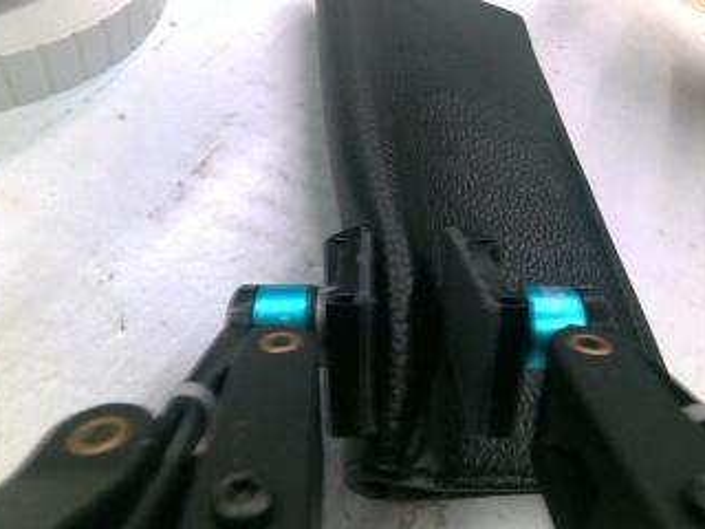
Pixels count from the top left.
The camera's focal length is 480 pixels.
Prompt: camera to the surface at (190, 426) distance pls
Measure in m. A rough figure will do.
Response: About 0.06 meters from the camera.

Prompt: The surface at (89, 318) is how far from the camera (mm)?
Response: Estimated at 106 millimeters.

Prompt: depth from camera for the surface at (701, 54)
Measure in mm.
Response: Maybe 295 millimeters.

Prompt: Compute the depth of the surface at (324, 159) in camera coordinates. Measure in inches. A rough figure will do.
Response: The surface at (324, 159) sits about 6 inches away.

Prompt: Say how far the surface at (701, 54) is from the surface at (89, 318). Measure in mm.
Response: Estimated: 368 millimeters.

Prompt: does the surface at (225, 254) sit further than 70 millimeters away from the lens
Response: Yes

